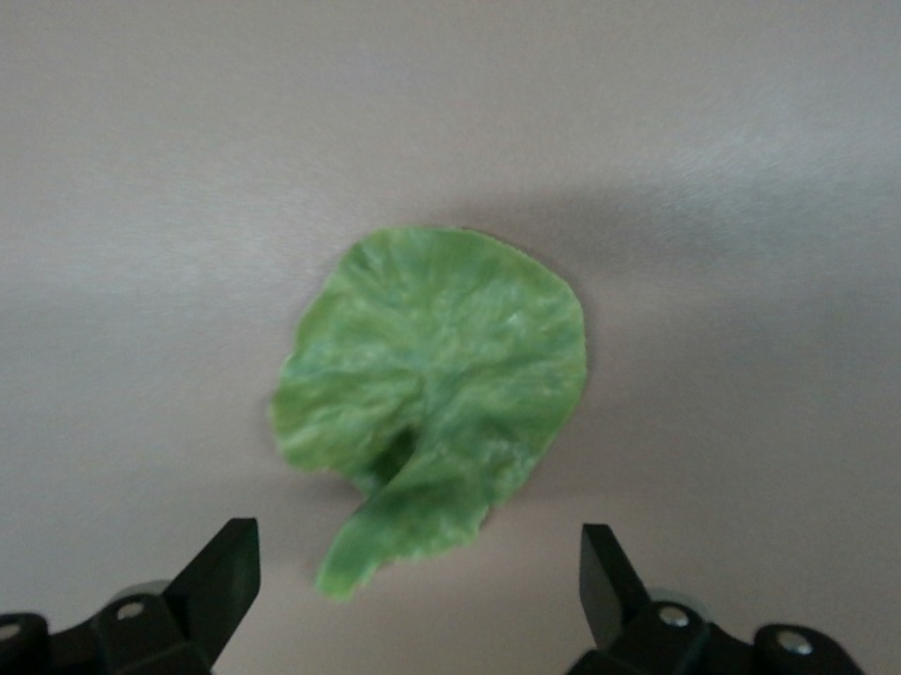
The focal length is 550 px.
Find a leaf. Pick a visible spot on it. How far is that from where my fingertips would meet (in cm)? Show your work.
Where the fingertips would meet: at (420, 549), depth ≈ 16.4 cm
Leaf: at (432, 376), depth ≈ 20.5 cm
Forward = object depth − fingertip depth = 20.5 − 16.4 = 4.1 cm
Right of the fingertips ≈ 0.2 cm
Down from the fingertips ≈ -5.0 cm
Straight-line distance = √(forward² + right² + down²) = √(4.1² + 0.2² + (-5.0)²) = 6.5 cm
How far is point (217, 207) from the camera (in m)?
0.20
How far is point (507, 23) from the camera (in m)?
0.19
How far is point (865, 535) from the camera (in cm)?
22.3
